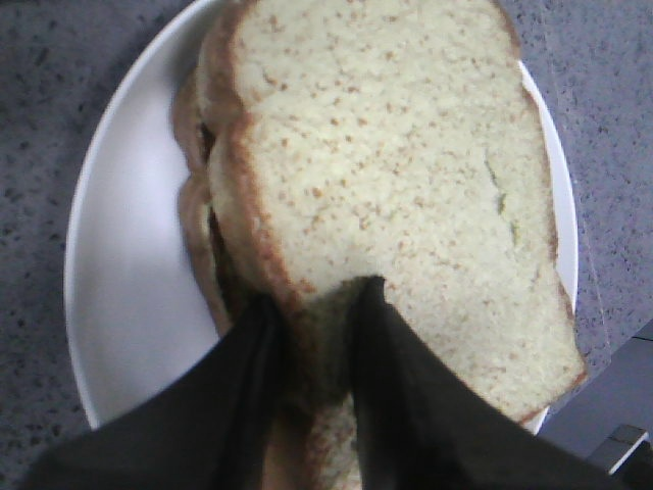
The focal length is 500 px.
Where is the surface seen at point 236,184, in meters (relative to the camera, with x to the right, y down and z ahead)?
(-0.020, -0.008, 0.107)

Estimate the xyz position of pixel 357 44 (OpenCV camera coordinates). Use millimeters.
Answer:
(7, -43, 122)

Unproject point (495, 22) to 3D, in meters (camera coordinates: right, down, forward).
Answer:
(0.049, -0.058, 0.147)

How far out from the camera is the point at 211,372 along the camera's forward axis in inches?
3.26

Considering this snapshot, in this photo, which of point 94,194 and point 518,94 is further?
point 518,94

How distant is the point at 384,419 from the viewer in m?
0.091

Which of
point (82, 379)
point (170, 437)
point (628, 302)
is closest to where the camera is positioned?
point (170, 437)

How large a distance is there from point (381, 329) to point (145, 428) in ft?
0.167

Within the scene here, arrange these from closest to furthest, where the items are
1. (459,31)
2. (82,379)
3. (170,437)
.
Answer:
(170,437) < (82,379) < (459,31)

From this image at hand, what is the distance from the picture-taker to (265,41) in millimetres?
110

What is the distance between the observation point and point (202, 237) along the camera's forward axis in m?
0.119

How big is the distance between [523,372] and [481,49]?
0.319 feet

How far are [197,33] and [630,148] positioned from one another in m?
0.234

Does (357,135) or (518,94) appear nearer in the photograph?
(357,135)

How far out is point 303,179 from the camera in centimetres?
11.3

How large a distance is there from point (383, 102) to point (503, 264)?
0.062 metres

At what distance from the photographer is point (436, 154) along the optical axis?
0.135 meters

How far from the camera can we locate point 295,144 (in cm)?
11.2

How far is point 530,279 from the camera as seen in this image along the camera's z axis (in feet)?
0.513

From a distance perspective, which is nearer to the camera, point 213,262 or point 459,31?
point 213,262

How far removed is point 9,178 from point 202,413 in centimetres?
8.3

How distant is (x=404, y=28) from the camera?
129mm
